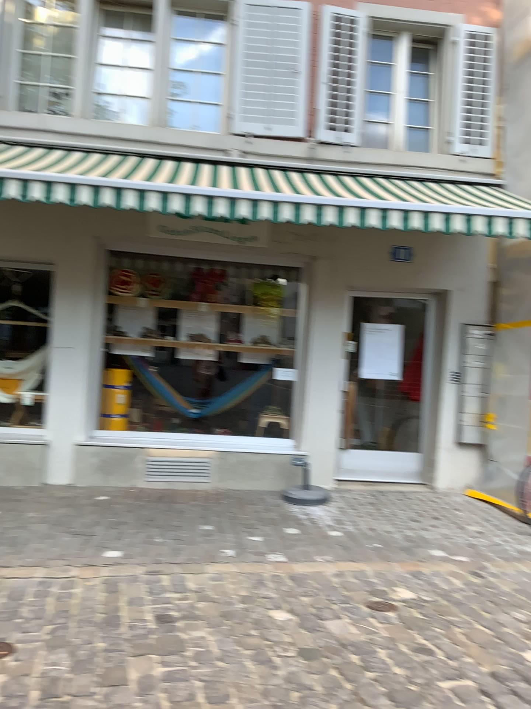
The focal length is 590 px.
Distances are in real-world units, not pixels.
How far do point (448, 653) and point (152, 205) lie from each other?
3.49 m

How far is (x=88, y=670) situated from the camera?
2.56 metres

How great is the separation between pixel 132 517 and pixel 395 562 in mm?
2122

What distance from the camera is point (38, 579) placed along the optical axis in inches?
140

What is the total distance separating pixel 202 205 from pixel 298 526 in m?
2.67

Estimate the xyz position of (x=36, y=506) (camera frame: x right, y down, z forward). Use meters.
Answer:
(-1.92, 1.34, 4.95)

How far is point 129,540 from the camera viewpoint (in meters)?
4.28

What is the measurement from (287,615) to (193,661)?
2.23 ft

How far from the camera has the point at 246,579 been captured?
3641 mm

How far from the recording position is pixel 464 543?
4492 mm

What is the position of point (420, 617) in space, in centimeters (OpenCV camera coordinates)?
(84, 146, 320)

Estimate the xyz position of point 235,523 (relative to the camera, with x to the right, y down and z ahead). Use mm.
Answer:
(-239, 1438, 4812)

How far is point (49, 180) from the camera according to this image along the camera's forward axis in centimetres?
442

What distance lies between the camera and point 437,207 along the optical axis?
15.5 ft

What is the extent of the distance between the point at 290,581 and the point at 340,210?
272 cm

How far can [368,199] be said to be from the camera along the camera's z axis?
4766 mm

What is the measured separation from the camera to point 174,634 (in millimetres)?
2902
